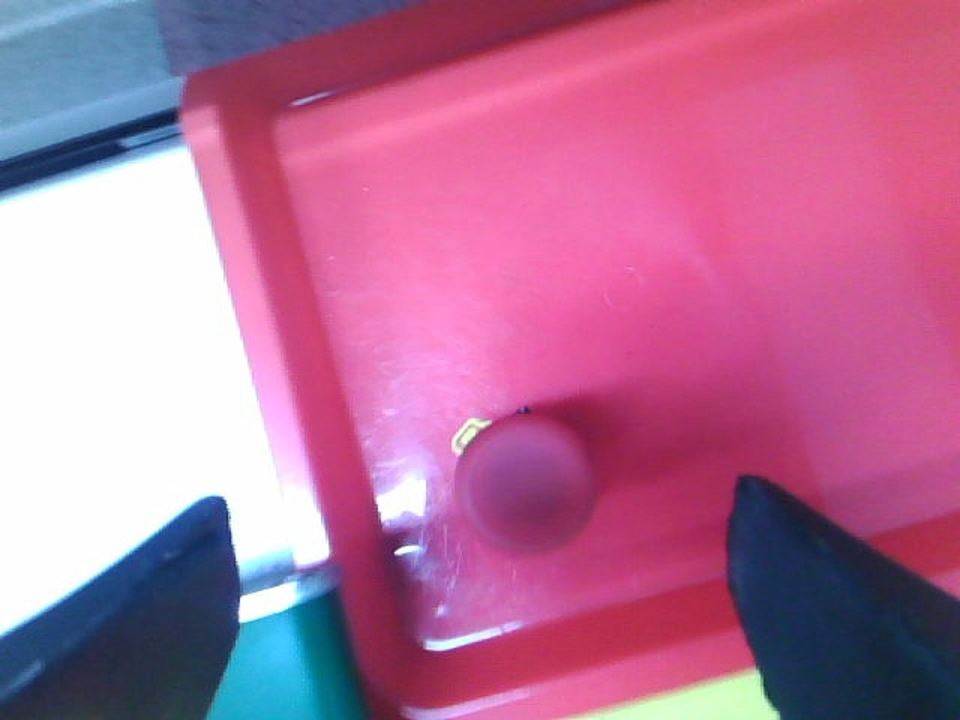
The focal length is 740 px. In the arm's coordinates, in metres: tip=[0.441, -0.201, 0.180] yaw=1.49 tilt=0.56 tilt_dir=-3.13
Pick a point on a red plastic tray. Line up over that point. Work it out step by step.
Red plastic tray: at (662, 225)
Going straight down, the gripper lands at: (511, 522)
Error right in the image ≈ 0.057 m
Error up in the image ≈ 0.103 m
Image right, in the arm's axes = (cos(yaw), sin(yaw)) = (cos(1.49), sin(1.49)) = (0.081, 0.997)
Image up, in the arm's axes = (-sin(yaw), cos(yaw)) = (-0.997, 0.081)
Move = error right · image right + error up · image up = 0.057 · (0.081, 0.997) + 0.103 · (-0.997, 0.081) = (-0.098, 0.065) m
Goal = tip + move = (0.441, -0.201) + (-0.098, 0.065) = (0.343, -0.136) m
Length of the move = √((-0.098)² + 0.065²) = 0.118 m
Lined up before moving (within 0.02 m)? 0.118 ≥ 0.02, so no
